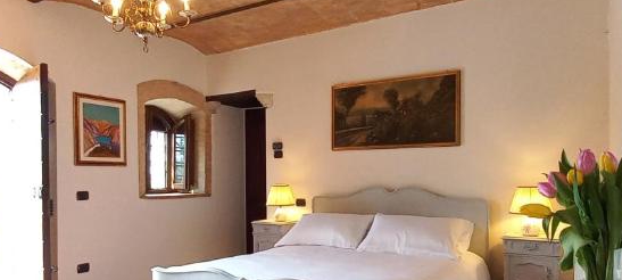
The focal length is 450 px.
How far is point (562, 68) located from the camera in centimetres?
376

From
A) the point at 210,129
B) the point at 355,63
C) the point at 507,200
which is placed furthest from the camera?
the point at 210,129

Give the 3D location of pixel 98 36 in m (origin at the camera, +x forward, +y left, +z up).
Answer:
(4.48, 2.14, 1.02)

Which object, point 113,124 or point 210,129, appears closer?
point 113,124

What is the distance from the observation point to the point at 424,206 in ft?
13.6

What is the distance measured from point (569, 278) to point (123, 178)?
413 cm

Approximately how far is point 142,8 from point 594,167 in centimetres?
241

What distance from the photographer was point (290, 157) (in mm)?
5037

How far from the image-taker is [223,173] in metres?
5.96

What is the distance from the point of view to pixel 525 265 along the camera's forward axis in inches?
137

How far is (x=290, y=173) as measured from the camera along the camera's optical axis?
5036mm

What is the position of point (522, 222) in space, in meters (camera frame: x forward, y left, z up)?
(3.76, -1.73, -0.69)

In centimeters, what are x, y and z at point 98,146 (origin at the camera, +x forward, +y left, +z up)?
(436, 211, -7)

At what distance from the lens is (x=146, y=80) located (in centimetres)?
492

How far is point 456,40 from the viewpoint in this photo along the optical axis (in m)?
4.19

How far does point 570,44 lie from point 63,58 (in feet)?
14.5

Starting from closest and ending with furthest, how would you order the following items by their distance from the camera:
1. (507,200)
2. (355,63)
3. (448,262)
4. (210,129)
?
(448,262), (507,200), (355,63), (210,129)

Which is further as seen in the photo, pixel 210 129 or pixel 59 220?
pixel 210 129

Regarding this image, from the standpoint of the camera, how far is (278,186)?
4925 mm

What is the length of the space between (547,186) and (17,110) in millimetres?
4366

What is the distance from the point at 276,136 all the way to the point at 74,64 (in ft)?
7.12

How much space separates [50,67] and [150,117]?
4.76 ft

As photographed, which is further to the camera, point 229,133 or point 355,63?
point 229,133
